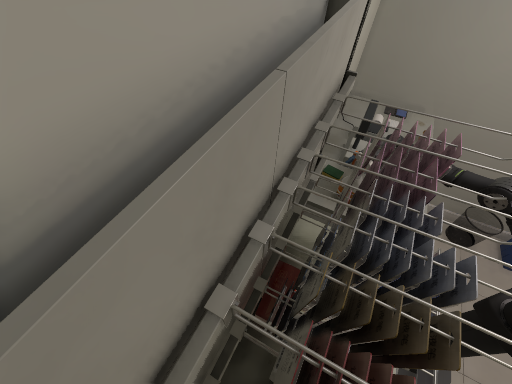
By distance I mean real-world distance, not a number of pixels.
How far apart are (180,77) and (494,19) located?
1848 millimetres

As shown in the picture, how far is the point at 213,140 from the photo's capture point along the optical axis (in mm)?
153

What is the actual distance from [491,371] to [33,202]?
7.771 feet

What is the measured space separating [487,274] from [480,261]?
107 millimetres

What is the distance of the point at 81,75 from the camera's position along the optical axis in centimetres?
13.9

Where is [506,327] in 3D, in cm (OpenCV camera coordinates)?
(92.3, 49.9, 86.3)

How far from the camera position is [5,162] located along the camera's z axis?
123 millimetres

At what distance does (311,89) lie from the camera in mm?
332

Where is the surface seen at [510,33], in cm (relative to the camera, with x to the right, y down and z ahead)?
(134.2, -83.6, 123.4)

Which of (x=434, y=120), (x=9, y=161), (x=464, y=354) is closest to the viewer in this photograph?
(x=9, y=161)

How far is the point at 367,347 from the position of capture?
369 millimetres

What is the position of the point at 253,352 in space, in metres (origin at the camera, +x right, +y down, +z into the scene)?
(-0.008, 0.516, 0.752)

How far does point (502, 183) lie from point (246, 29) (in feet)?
3.113

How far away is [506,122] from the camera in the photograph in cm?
149.6

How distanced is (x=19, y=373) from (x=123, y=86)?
0.162m

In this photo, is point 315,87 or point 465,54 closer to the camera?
point 315,87

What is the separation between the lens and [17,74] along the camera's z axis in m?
0.115

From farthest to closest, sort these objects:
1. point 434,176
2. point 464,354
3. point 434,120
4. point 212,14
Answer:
point 434,120 > point 464,354 > point 434,176 > point 212,14

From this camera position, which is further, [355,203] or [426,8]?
[426,8]

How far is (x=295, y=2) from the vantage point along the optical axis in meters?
0.362

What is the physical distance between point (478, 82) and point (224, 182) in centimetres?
197.0

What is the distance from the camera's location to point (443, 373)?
141.8cm

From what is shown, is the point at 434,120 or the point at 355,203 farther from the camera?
the point at 434,120
